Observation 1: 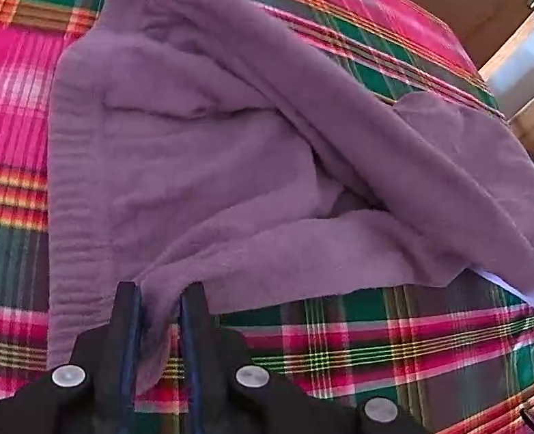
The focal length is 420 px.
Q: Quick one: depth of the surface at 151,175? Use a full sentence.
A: The picture puts the surface at 151,175 at a depth of 19.0 cm.
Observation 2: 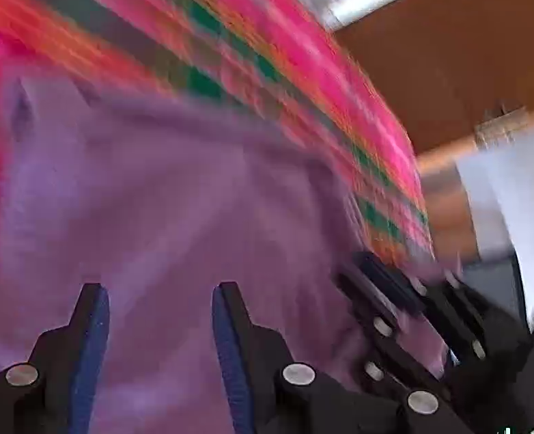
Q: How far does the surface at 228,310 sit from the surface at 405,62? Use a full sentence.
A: As the crow flies, the surface at 405,62 to the surface at 228,310 is 159.6 cm.
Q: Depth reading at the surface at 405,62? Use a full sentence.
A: In this image, the depth of the surface at 405,62 is roughly 147.4 cm.
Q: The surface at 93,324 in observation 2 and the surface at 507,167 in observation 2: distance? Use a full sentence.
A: The real-world distance between the surface at 93,324 in observation 2 and the surface at 507,167 in observation 2 is approximately 164.5 cm.
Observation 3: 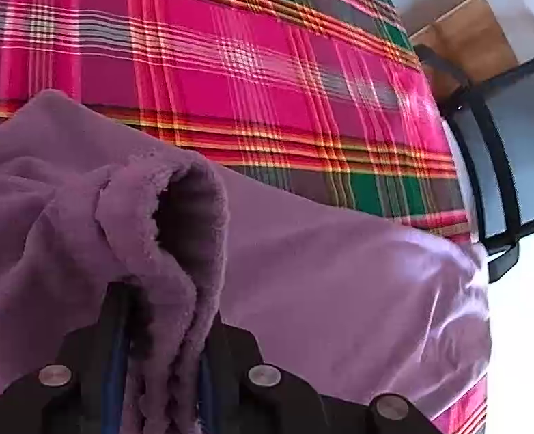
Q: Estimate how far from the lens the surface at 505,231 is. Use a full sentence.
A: In camera coordinates, the surface at 505,231 has a depth of 102.8 cm.
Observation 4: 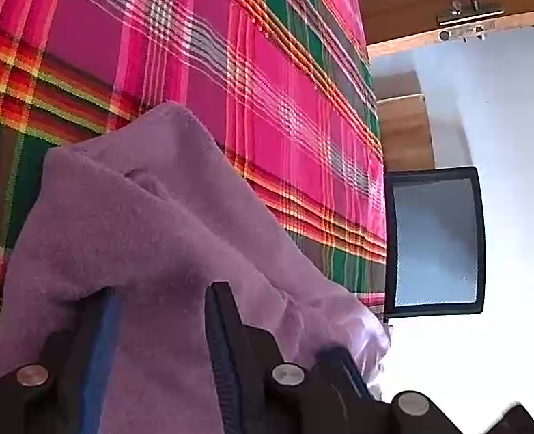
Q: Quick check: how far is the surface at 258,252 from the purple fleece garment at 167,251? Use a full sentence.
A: The distance of the surface at 258,252 from the purple fleece garment at 167,251 is about 7.7 cm.
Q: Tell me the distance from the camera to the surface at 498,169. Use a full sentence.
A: From the viewpoint of this photo, the surface at 498,169 is 120.1 cm away.
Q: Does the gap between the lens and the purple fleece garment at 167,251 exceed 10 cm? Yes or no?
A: yes
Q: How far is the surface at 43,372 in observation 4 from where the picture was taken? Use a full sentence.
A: The distance between the lens and the surface at 43,372 in observation 4 is 7.5 cm.
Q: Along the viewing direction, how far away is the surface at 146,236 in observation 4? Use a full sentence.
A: Along the camera's viewing axis, the surface at 146,236 in observation 4 is 12.6 cm out.
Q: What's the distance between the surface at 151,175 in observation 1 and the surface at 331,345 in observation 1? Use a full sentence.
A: The surface at 151,175 in observation 1 and the surface at 331,345 in observation 1 are 12.7 cm apart.
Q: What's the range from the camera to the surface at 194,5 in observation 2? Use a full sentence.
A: Seen from the camera, the surface at 194,5 in observation 2 lies at a depth of 29.5 cm.
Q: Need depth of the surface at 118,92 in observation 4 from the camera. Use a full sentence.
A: Judging by eye, the surface at 118,92 in observation 4 is 15.0 cm from the camera.
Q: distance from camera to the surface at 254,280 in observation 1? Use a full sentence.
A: The range from the camera to the surface at 254,280 in observation 1 is 18.0 cm.
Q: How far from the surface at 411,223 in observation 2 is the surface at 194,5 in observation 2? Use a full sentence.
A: The distance of the surface at 194,5 in observation 2 from the surface at 411,223 in observation 2 is about 49.0 cm.
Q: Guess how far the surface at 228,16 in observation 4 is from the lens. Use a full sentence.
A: The depth of the surface at 228,16 in observation 4 is 22.8 cm.
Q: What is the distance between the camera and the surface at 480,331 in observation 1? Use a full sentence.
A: The camera depth at the surface at 480,331 in observation 1 is 28.8 cm.
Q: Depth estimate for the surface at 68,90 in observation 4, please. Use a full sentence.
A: Relative to the camera, the surface at 68,90 in observation 4 sits at a depth of 12.8 cm.
